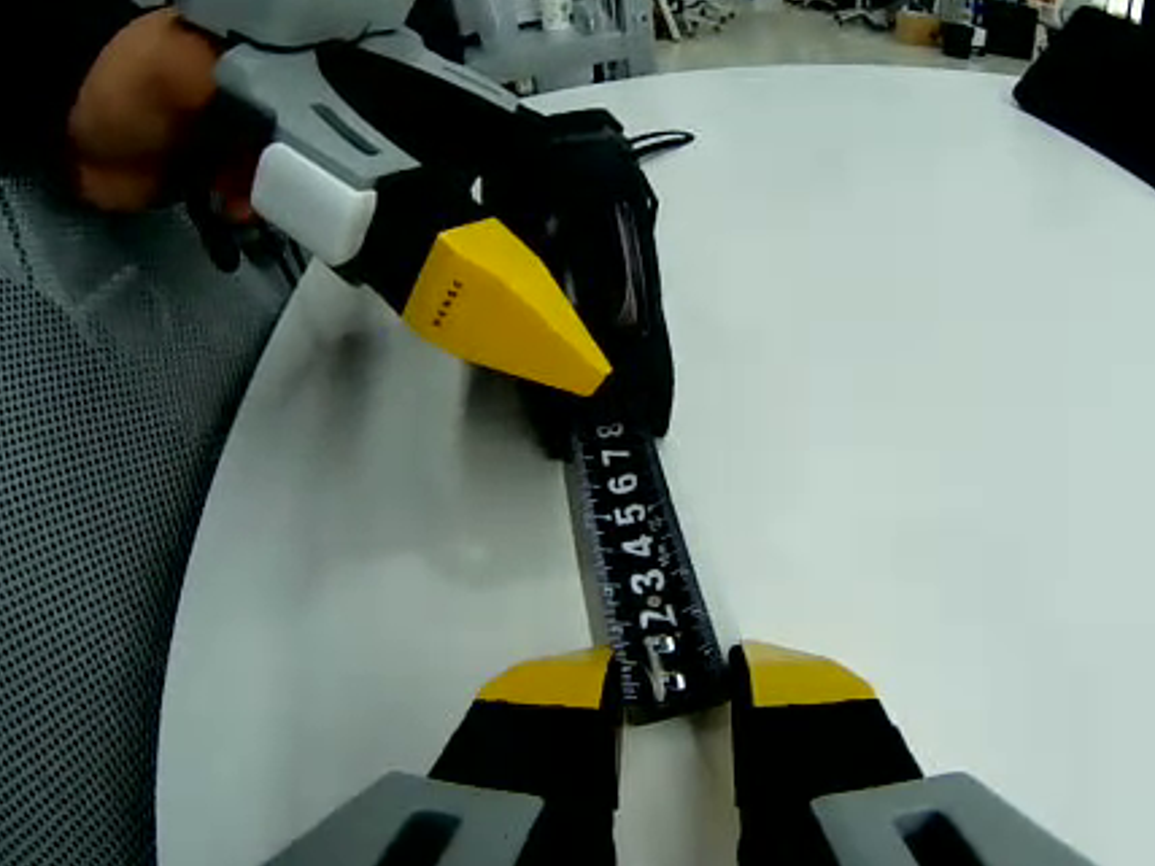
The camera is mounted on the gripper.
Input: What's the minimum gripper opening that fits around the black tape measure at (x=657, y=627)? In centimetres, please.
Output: I'd put it at 2.3 centimetres.
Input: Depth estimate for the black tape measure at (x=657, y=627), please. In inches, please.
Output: The black tape measure at (x=657, y=627) sits about 4.5 inches away.
